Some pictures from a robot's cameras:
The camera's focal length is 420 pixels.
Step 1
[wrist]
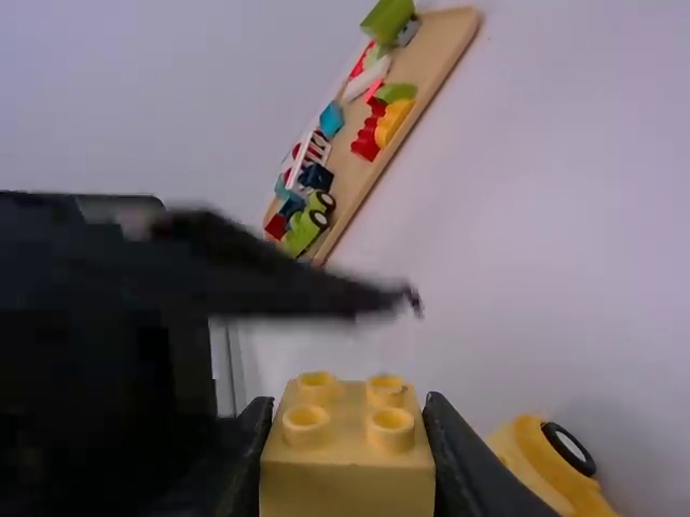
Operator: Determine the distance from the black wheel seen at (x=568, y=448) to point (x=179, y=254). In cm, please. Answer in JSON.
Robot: {"result_cm": 18.3}
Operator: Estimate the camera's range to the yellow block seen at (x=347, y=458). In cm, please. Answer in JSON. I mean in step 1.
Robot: {"result_cm": 7.4}
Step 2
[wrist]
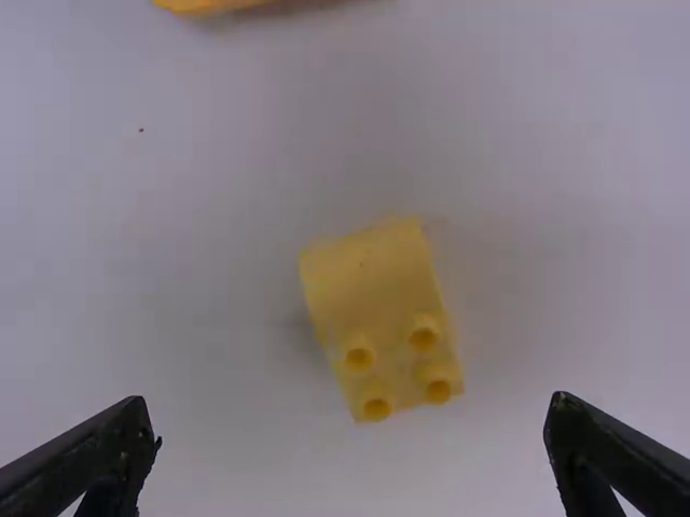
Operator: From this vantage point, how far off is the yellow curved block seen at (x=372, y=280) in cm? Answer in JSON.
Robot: {"result_cm": 10.0}
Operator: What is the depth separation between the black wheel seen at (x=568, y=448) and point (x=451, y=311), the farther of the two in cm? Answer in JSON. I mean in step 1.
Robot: {"result_cm": 12.1}
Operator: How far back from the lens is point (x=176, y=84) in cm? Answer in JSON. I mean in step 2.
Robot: {"result_cm": 9.7}
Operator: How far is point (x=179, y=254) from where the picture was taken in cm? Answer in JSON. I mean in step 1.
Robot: {"result_cm": 8.9}
